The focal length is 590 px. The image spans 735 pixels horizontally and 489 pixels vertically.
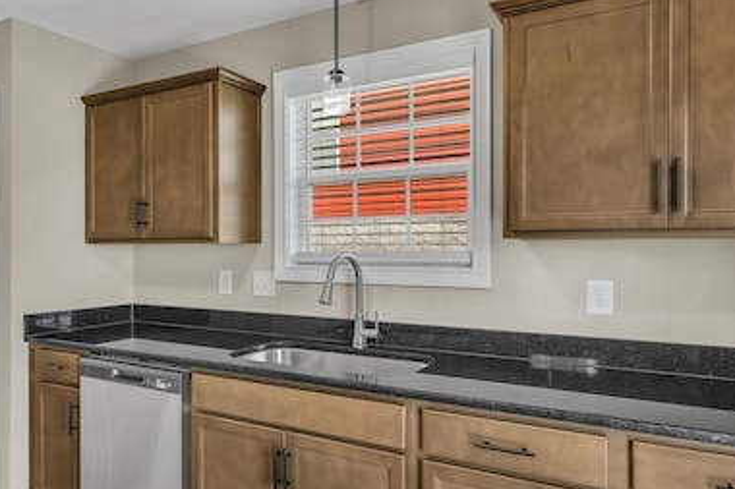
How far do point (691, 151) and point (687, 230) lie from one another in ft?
0.76

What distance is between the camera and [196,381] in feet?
7.48

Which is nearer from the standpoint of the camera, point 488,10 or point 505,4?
point 505,4

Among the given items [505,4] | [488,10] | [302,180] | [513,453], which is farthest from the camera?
[302,180]

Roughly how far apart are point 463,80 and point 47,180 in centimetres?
212

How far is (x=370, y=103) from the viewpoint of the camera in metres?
2.78

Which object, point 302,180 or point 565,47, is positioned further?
point 302,180

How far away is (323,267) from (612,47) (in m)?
1.52

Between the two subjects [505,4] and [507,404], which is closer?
[507,404]

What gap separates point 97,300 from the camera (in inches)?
127

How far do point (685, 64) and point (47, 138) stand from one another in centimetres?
282

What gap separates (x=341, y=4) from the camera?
2.80 meters

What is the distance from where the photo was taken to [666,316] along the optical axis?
2.14m

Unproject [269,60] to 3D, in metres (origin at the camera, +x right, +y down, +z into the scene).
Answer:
(-0.50, -0.92, 2.99)

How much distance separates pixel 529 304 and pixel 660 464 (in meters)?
0.90

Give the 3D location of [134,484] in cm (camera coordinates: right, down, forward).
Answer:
(-99, 102, 244)

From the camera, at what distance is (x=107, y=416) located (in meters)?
2.50

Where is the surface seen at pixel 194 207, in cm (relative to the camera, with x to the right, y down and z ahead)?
(-83, -17, 279)

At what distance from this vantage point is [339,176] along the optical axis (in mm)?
2849

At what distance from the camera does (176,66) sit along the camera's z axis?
10.8ft

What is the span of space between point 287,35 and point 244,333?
1510 mm

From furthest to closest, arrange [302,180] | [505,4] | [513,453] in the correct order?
1. [302,180]
2. [505,4]
3. [513,453]

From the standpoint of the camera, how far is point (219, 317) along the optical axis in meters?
3.11
